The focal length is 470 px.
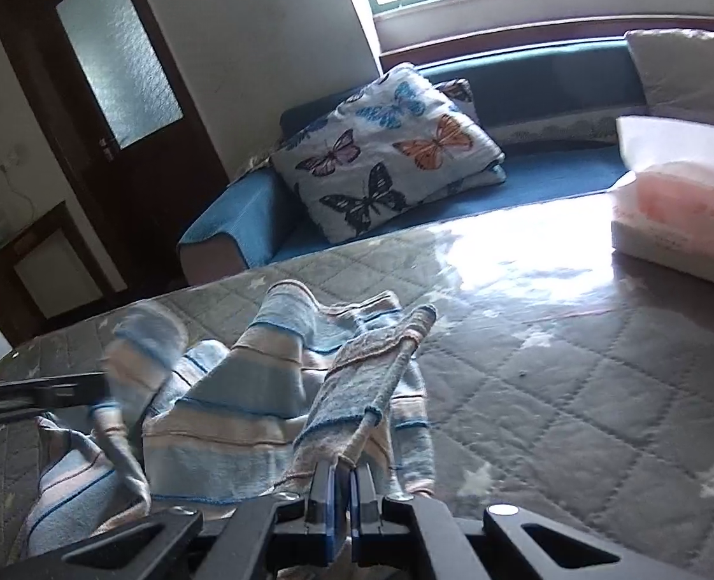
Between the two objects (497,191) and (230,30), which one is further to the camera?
(230,30)

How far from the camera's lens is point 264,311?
12.89 inches

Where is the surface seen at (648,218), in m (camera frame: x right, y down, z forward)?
(0.221, -0.063, 0.310)

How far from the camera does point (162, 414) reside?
27.5cm

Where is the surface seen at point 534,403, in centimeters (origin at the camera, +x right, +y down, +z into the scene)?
(10.3, 6.3, 25.4)

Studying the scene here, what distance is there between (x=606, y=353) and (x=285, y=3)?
6.031ft

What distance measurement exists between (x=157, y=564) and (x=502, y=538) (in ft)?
0.196

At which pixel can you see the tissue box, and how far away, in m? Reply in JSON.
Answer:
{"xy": [684, 225], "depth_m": 0.285}

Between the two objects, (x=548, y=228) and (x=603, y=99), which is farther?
(x=603, y=99)

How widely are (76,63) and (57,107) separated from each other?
26.7 centimetres

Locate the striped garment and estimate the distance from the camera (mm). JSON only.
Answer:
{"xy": [275, 417], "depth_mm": 299}

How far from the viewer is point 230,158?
1960 millimetres

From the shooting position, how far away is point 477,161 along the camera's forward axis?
1.367m

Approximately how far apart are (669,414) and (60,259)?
2.824 meters

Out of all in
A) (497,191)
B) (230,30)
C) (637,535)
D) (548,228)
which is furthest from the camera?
(230,30)

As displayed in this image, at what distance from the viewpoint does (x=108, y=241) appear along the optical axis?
2279 mm

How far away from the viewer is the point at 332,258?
0.512 m

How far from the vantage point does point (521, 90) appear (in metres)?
1.522

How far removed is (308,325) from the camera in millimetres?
330

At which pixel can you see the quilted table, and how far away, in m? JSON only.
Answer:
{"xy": [625, 429], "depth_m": 0.215}
